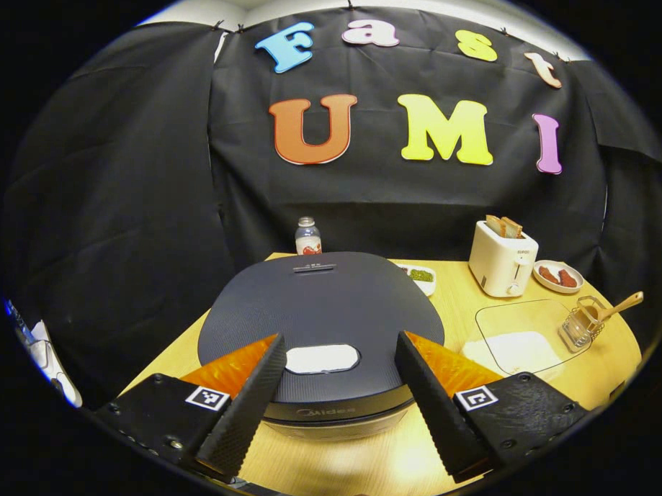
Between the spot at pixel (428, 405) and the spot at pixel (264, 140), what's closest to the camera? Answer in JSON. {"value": "spot at pixel (428, 405)"}
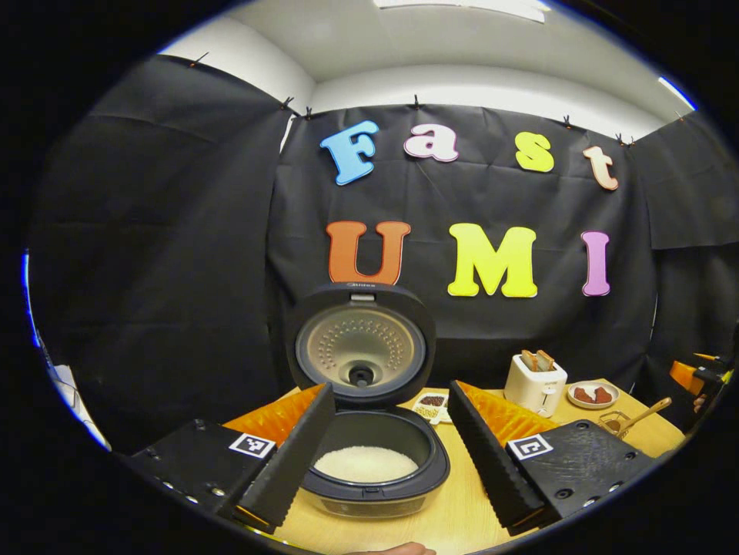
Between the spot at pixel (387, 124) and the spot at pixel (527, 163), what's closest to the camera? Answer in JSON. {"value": "spot at pixel (527, 163)"}
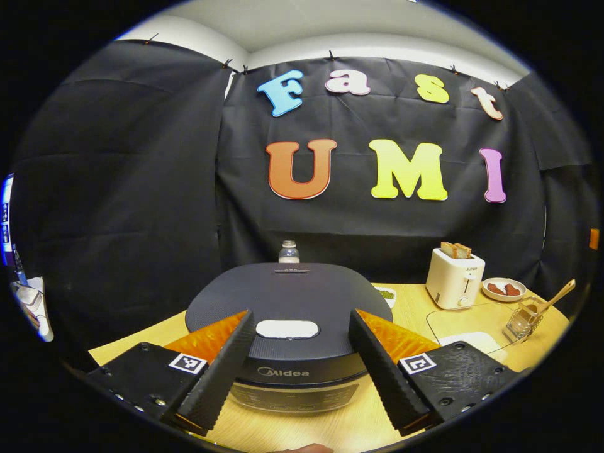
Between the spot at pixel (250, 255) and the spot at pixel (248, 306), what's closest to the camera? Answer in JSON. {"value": "spot at pixel (248, 306)"}
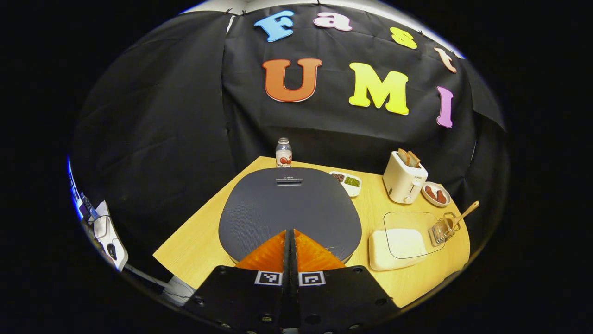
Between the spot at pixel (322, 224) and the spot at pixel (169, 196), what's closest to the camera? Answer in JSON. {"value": "spot at pixel (322, 224)"}
